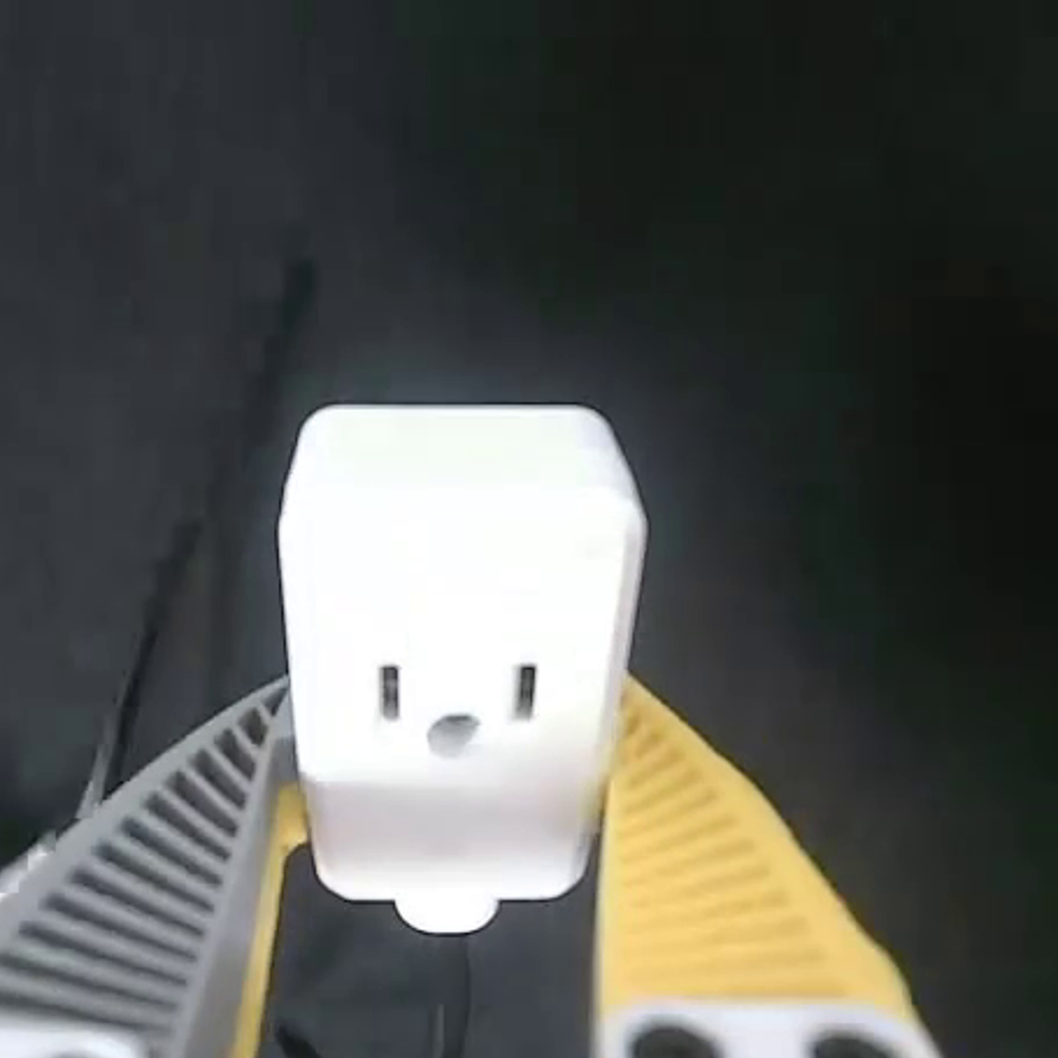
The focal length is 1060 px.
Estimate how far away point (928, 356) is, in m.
0.19
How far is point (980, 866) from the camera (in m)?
0.20
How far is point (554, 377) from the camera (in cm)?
20.4
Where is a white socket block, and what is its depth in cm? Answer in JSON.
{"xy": [461, 545], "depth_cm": 9.5}
